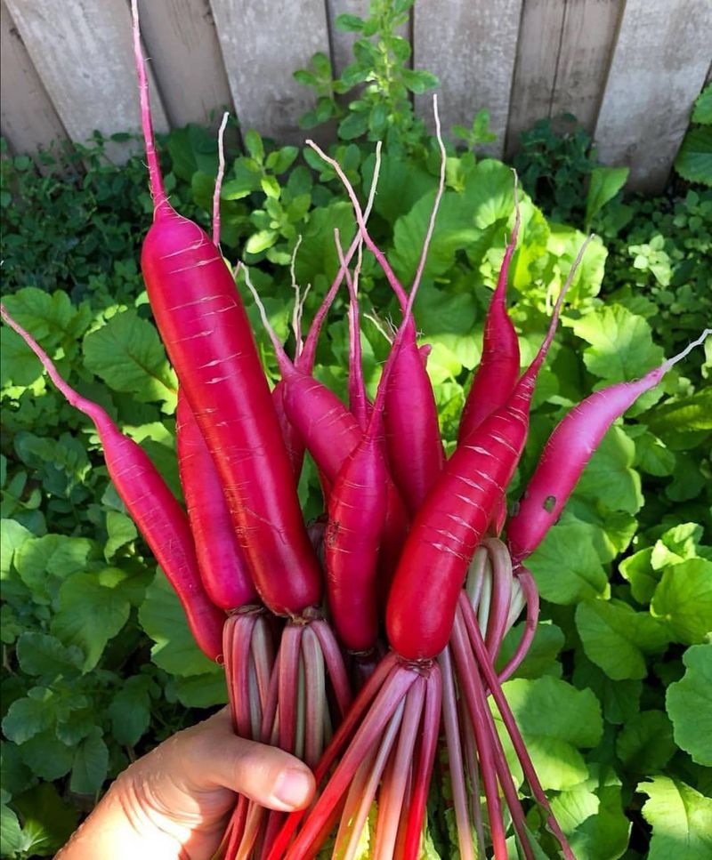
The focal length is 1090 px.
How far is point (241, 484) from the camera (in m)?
0.52
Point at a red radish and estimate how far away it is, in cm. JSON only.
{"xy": [457, 518], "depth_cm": 50.6}
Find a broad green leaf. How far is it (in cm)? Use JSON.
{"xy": [554, 727], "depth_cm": 70.8}
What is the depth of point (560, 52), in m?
0.96
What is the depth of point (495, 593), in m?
0.54
